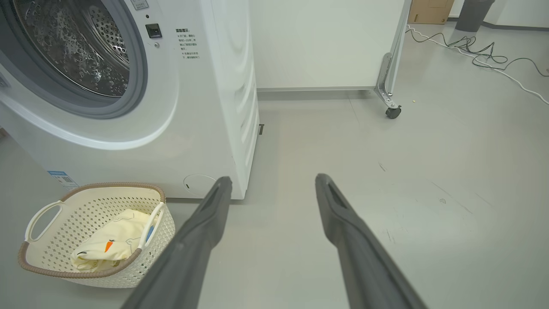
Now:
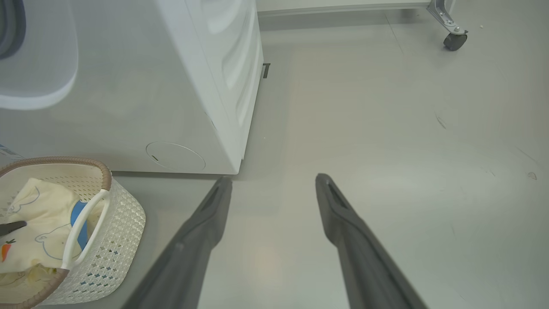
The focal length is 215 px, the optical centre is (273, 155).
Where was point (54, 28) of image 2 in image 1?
[159, 107]
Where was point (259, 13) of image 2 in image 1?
[257, 89]
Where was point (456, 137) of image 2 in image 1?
[392, 176]
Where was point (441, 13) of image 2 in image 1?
[382, 94]
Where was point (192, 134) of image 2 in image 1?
[220, 168]
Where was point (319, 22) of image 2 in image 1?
[300, 97]
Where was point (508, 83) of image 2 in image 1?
[429, 141]
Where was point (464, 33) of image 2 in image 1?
[398, 107]
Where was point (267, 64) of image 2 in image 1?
[262, 125]
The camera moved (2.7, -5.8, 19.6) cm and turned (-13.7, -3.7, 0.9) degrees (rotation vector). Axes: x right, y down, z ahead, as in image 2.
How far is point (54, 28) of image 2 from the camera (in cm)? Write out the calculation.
In image 1: (159, 107)
Lens distortion: too large to triangulate
Estimated depth ≈ 21.2 cm
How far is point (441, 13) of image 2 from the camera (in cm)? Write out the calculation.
In image 1: (382, 94)
Lens distortion: too large to triangulate
Estimated depth ≈ 63.5 cm
